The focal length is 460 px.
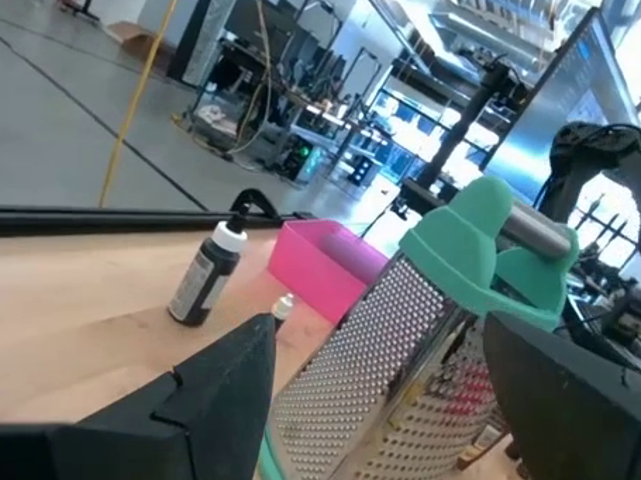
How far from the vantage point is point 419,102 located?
464.5 centimetres

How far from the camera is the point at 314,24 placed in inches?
179.51

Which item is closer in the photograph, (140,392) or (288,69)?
(140,392)

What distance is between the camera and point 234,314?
46.4 centimetres

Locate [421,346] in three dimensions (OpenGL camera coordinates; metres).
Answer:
(0.059, -0.062, -0.262)

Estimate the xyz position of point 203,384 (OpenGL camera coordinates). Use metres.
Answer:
(-0.018, -0.022, -0.070)

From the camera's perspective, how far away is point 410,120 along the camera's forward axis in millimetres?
4653

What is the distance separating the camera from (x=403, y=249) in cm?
28.8

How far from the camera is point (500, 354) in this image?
0.095m

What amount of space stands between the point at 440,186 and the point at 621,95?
2.220 ft

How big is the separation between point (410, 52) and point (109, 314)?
4758 millimetres

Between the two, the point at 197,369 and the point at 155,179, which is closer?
the point at 197,369

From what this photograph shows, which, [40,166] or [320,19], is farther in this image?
[320,19]

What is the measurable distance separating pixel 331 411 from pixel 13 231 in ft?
0.981

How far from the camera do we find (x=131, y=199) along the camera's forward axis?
2.614 m

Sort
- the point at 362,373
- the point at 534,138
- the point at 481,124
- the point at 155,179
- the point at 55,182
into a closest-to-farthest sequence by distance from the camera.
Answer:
1. the point at 362,373
2. the point at 534,138
3. the point at 481,124
4. the point at 55,182
5. the point at 155,179

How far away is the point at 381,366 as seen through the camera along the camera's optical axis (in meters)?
0.273

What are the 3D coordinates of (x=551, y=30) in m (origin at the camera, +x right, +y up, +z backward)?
(2.084, 1.890, -4.047)

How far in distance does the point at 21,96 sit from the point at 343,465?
3497mm

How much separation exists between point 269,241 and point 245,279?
0.158 m

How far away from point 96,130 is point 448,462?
135.10 inches

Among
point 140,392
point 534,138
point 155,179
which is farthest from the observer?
point 155,179

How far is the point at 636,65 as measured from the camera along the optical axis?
11.680 ft
